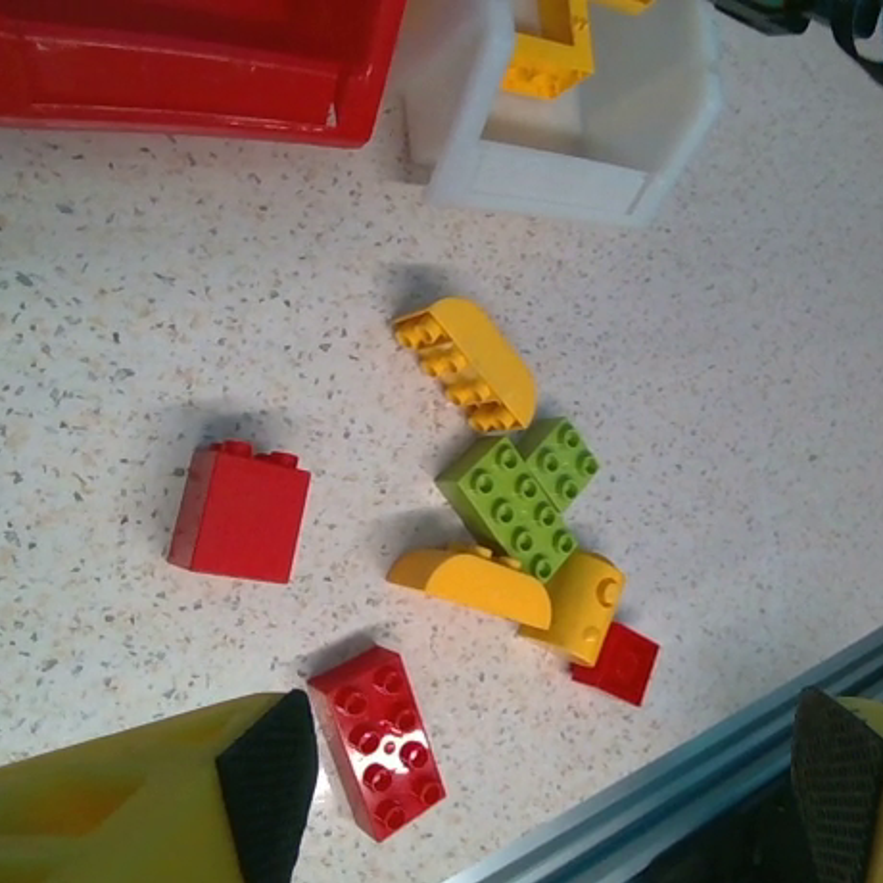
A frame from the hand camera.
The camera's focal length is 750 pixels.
Robot, is the loose studded bricks at (x=519, y=498) under 40 cm from your finger tips?
a. No
b. Yes
Answer:
b
Quick one: lateral offset from the jaws to the red square brick at (x=238, y=507)?
a. right by 10.1 cm
b. left by 10.1 cm
Answer:
b
The red square brick at (x=238, y=507): still ahead of the fingertips after they advance 7 cm in the direction they face?
a. No
b. Yes
Answer:
b
